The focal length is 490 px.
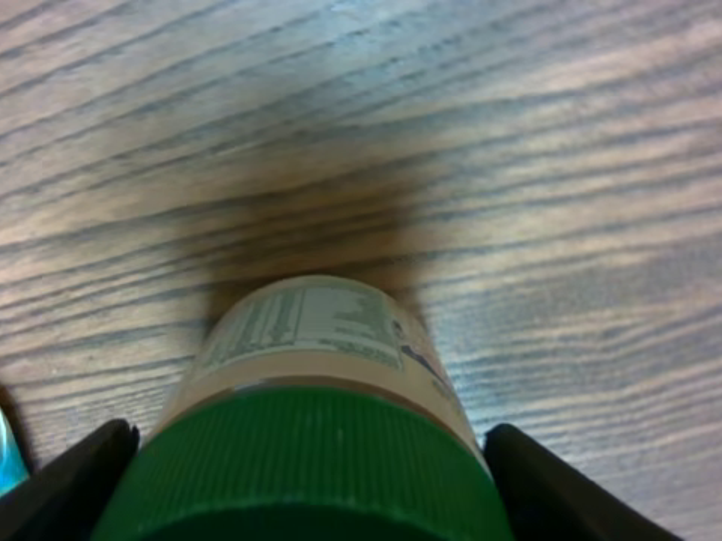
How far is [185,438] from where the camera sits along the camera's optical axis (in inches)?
2.50

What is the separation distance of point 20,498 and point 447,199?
107 millimetres

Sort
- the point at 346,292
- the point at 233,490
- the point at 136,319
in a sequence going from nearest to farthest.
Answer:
the point at 233,490, the point at 346,292, the point at 136,319

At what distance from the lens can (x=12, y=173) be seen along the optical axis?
120mm

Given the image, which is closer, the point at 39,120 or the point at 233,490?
the point at 233,490

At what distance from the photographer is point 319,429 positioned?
6.2 centimetres

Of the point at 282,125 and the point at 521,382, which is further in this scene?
the point at 521,382

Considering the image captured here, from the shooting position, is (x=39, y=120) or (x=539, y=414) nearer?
(x=39, y=120)

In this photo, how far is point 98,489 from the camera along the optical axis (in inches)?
2.81

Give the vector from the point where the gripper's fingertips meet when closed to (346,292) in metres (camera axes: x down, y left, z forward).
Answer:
(-0.029, -0.004, 0.018)

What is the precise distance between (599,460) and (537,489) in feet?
0.32

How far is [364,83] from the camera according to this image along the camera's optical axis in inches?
4.71

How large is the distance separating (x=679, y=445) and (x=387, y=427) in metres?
0.13

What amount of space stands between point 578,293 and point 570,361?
0.02m

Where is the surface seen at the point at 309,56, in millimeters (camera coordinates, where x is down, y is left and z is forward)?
(-52, 13, 117)

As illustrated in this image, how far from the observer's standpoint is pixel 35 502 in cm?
6.0

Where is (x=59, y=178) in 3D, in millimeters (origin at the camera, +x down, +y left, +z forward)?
(-24, 79, 121)

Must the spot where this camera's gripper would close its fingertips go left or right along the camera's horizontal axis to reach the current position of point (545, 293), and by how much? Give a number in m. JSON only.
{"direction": "right", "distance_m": 0.057}

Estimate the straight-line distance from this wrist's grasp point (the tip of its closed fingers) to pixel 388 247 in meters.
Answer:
0.06

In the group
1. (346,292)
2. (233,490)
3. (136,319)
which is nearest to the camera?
(233,490)

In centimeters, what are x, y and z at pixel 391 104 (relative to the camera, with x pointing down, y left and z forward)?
(-4.1, -0.7, 12.1)

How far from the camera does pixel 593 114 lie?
0.12 metres

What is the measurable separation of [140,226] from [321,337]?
71 millimetres

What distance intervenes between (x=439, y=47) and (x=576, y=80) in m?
0.04

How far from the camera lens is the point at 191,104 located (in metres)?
0.12

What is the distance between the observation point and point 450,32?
118mm

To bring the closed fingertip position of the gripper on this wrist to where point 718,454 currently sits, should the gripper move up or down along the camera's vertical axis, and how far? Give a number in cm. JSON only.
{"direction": "down", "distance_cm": 2.1}
